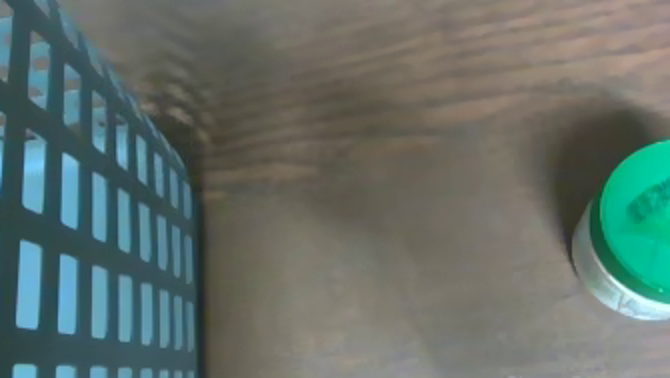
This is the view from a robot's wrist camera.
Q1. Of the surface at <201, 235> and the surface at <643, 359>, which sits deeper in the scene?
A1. surface at <201, 235>

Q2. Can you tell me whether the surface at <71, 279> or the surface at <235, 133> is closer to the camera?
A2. surface at <71, 279>

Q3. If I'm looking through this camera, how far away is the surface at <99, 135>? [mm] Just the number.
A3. 247

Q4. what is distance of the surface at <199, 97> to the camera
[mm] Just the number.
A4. 433

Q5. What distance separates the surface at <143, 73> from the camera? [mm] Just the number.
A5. 447

